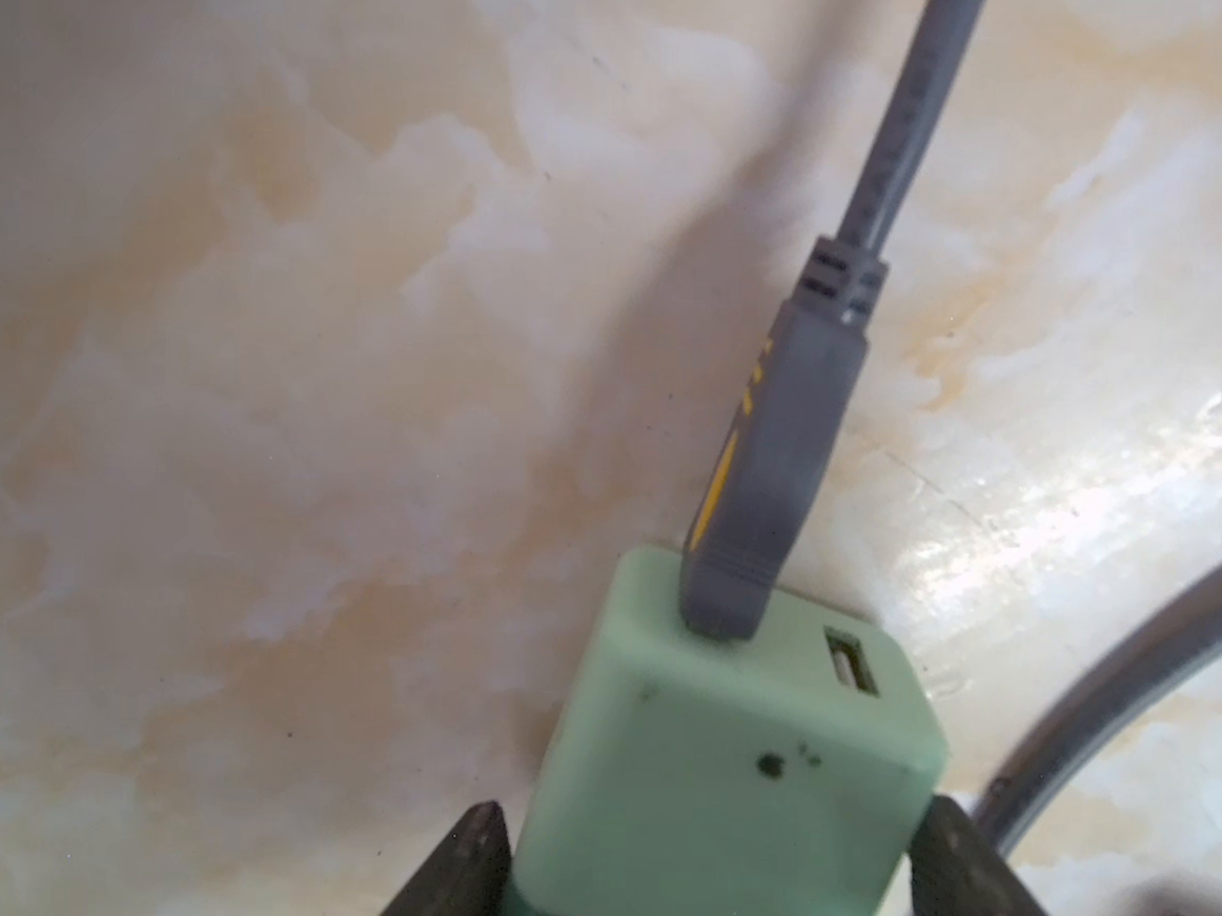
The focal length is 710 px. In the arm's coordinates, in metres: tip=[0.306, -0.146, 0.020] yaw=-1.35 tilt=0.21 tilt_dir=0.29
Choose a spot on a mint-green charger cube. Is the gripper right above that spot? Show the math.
Mint-green charger cube: pixel (732, 753)
Where the gripper would land: (702, 849)
Offset right in the picture ≈ 0.004 m
Offset up in the picture ≈ 0.027 m
Picture right, in the arm's axes = (cos(yaw), sin(yaw)) = (cos(-1.35), sin(-1.35)) = (0.219, -0.976)
Picture up, in the arm's axes = (-sin(yaw), cos(yaw)) = (0.976, 0.219)
Move = offset right × picture right + offset up × picture up = 0.004 × (0.219, -0.976) + 0.027 × (0.976, 0.219) = (0.027, 0.002) m
Target = tip + move = (0.306, -0.146) + (0.027, 0.002) = (0.333, -0.144) m
Length of the move = √(0.027² + 0.002²) = 0.027 m
Lined up (within 0.02 m)? 0.027 ≥ 0.02, so no
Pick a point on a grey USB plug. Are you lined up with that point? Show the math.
Grey USB plug: pixel (767, 458)
Where the gripper would land: (702, 849)
Offset right in the picture ≈ 0.007 m
Offset up in the picture ≈ 0.055 m
Picture right, in the arm's axes = (cos(yaw), sin(yaw)) = (cos(-1.35), sin(-1.35)) = (0.219, -0.976)
Picture up, in the arm's axes = (-sin(yaw), cos(yaw)) = (0.976, 0.219)
Move = offset right × picture right + offset up × picture up = 0.007 × (0.219, -0.976) + 0.055 × (0.976, 0.219) = (0.055, 0.005) m
Target = tip + move = (0.306, -0.146) + (0.055, 0.005) = (0.361, -0.141) m
Length of the move = √(0.055² + 0.005²) = 0.055 m
Lined up (within 0.02 m)? 0.055 ≥ 0.02, so no
